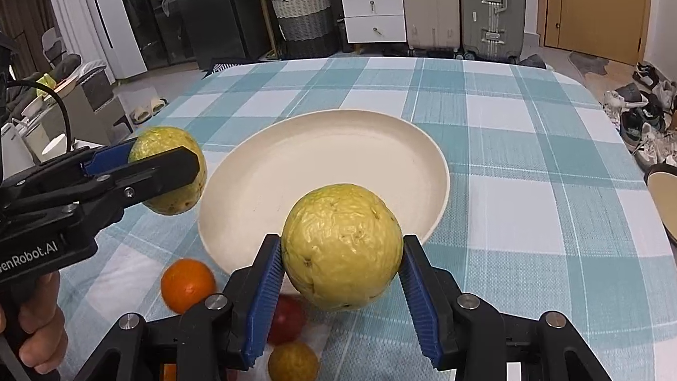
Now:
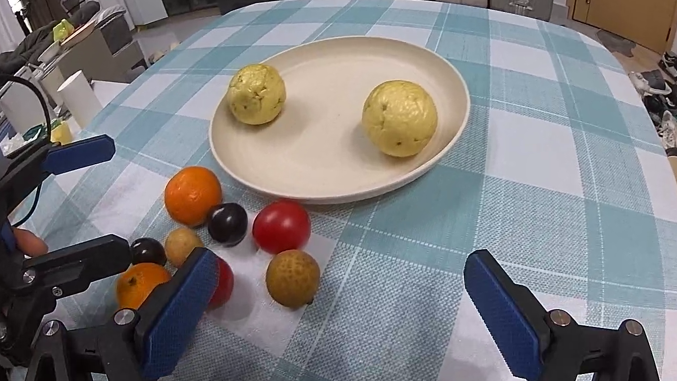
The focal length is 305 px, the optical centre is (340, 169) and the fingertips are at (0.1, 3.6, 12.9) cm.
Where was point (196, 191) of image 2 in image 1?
[191, 285]
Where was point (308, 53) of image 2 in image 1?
[288, 130]
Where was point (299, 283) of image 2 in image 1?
[299, 375]
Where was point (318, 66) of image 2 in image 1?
[300, 141]
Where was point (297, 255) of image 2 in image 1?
[295, 348]
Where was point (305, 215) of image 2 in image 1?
[299, 307]
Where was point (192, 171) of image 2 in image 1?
[186, 266]
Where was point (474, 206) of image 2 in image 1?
[459, 281]
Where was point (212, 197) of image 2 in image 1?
[207, 289]
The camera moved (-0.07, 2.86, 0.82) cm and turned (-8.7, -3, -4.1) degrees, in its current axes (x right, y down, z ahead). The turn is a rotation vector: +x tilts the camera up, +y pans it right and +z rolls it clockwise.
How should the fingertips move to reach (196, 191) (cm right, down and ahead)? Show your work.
Match in image 1: (191, 285)
Lens distortion: too large to triangulate
Estimated depth ~ 17.8 cm
Right of the camera ~ -9.2 cm
Down from the camera ~ 1.4 cm
From the fingertips = (right, down, depth) - fingertips = (-9.2, 1.4, 17.8) - (0.1, 3.6, 12.9) = (-9.3, -2.2, 4.9) cm
Between the fingers? no
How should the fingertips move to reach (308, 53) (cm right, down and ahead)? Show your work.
Match in image 1: (288, 130)
Lens distortion: too large to triangulate
Estimated depth ~ 30.4 cm
Right of the camera ~ -3.4 cm
Down from the camera ~ -12.2 cm
From the fingertips = (right, down, depth) - fingertips = (-3.4, -12.2, 30.4) - (0.1, 3.6, 12.9) = (-3.5, -15.8, 17.5) cm
Between the fingers? no
